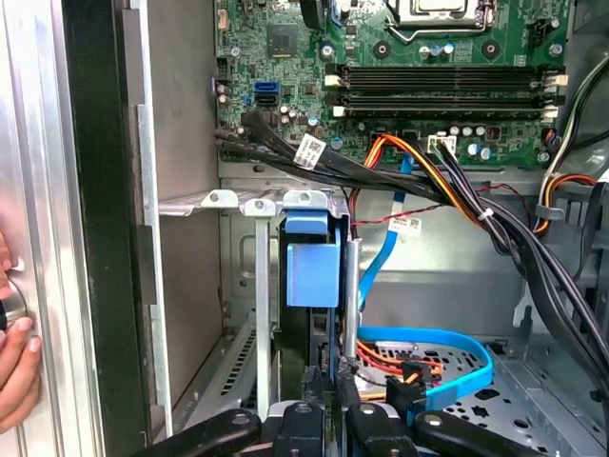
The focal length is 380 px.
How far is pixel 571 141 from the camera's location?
0.26 meters

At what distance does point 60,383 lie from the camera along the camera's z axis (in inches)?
14.02

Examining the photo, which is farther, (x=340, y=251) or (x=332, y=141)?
(x=332, y=141)

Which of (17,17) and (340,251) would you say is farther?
(17,17)

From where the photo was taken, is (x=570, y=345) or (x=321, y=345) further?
(x=570, y=345)

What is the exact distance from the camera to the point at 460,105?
0.847ft

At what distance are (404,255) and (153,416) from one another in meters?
0.22

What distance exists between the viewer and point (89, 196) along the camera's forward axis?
0.447 feet

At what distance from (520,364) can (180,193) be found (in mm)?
281

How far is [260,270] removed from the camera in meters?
0.16

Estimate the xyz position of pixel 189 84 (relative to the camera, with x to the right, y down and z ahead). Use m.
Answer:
(-0.070, -0.093, 0.233)

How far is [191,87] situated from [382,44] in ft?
0.44

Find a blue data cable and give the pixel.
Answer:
[434, 341]

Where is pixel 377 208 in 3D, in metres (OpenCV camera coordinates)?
(0.058, -0.020, 0.295)

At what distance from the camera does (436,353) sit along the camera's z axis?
0.30 m

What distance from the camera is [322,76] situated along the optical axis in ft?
0.89

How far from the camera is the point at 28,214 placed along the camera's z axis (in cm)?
33.0

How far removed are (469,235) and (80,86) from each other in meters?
0.28
